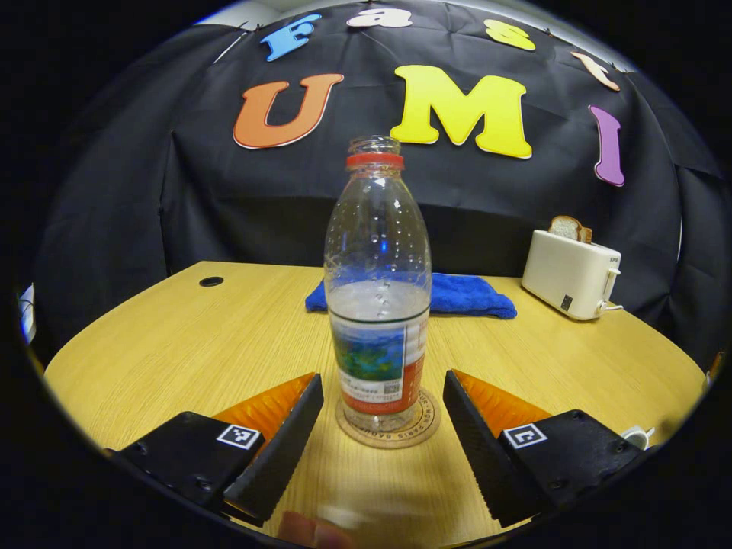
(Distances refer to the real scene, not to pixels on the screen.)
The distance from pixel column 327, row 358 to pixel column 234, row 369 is 92mm.
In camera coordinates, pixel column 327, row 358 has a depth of 221mm.
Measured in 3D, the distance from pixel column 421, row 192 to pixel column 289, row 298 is 310mm.
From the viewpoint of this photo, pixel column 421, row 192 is 418mm away.
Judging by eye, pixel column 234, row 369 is 186mm from the camera.
